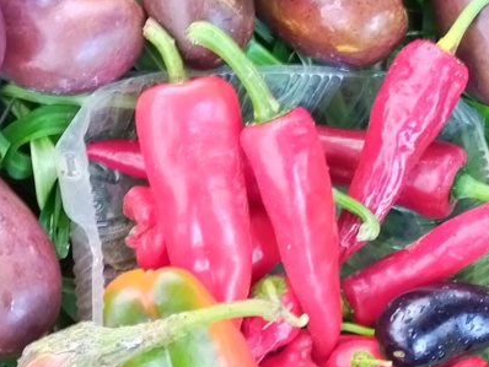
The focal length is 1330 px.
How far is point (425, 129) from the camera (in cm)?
47.5
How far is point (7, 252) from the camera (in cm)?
43.6
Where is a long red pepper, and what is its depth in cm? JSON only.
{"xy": [291, 190], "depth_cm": 46.4}
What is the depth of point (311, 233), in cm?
46.7
